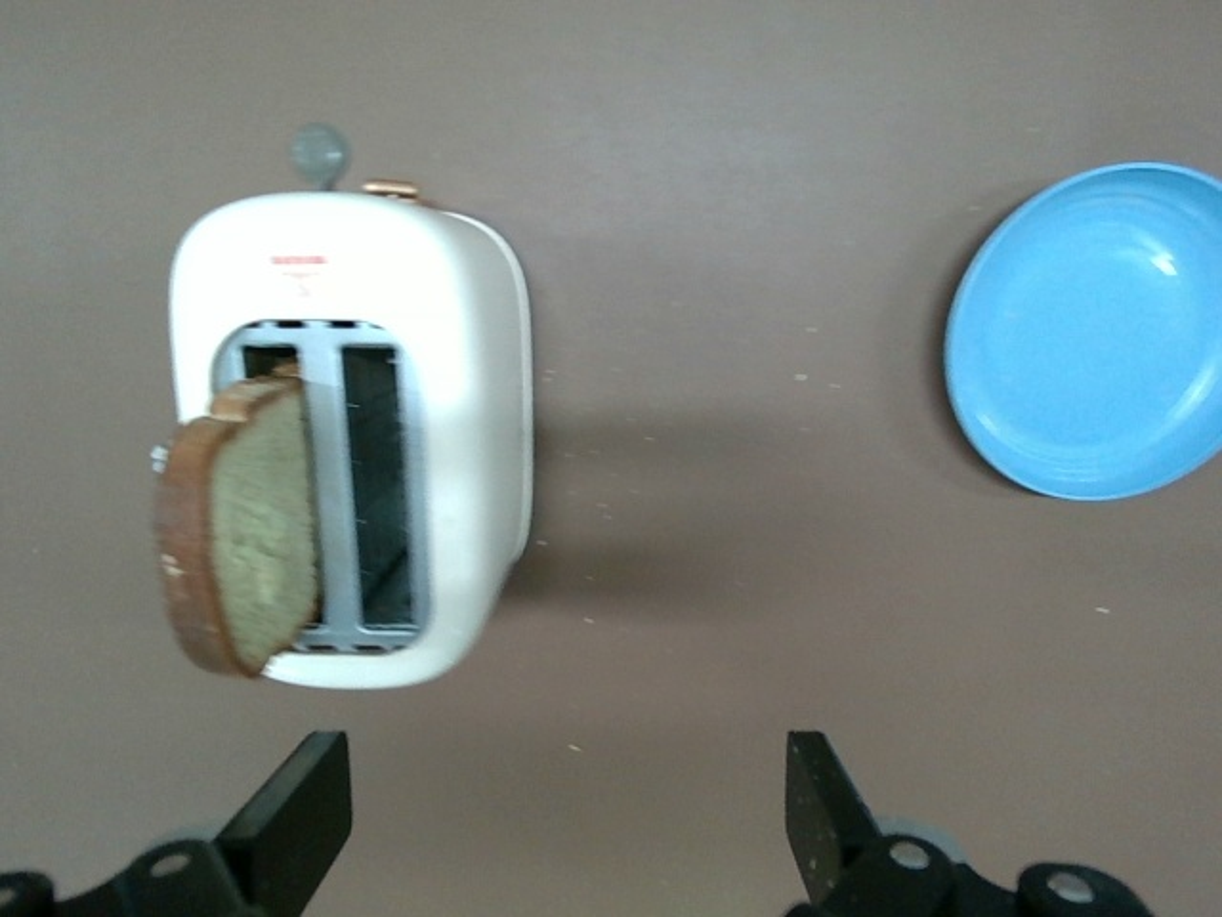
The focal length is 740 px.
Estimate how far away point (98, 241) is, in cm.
44.9
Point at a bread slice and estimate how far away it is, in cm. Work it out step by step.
Position in the image: (235, 491)
Opposite edges: (222, 392), (251, 675)
Span in pixels = √((251 − 222)² + (675 − 392)²) = 284 px
True span ≈ 10.7 cm
Distance = focal length × true span / span in pixels = 740 × 10.7 / 284 = 27.9 cm
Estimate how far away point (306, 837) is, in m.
0.129
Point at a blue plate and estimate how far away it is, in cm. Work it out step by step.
Position in the image: (1083, 335)
Opposite edges: (1083, 174), (1083, 499)
Span in pixels = 499 − 174 = 325 px
True span ≈ 19.6 cm
Distance = focal length × true span / span in pixels = 740 × 19.6 / 325 = 44.6 cm
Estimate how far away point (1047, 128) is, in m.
0.432
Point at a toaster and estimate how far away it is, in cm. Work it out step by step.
Position in the image: (392, 297)
Opposite edges: (346, 194), (360, 687)
Span in pixels = √((360 − 346)² + (687 − 194)²) = 493 px
True span ≈ 21.7 cm
Distance = focal length × true span / span in pixels = 740 × 21.7 / 493 = 32.6 cm
